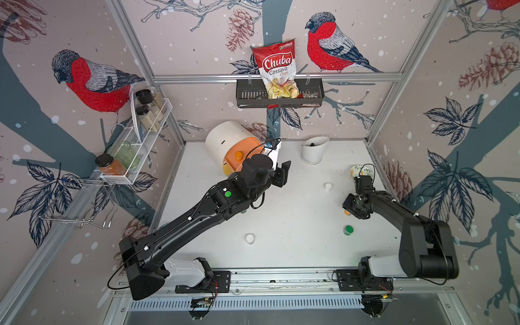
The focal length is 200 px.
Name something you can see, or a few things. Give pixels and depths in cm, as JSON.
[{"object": "green paint can", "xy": [348, 230], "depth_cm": 84.1}, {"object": "white ceramic utensil cup", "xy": [312, 149], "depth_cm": 106.2}]
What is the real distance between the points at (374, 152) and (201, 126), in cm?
108.2
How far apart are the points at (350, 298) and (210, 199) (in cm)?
65.4
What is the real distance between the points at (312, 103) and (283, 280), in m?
0.749
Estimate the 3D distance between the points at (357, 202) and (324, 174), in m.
0.323
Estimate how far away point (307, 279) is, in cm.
76.1
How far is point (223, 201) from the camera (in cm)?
45.8
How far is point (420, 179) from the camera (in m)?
0.871
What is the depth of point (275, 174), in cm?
57.3
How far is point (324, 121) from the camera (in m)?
1.203
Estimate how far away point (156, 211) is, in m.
0.986
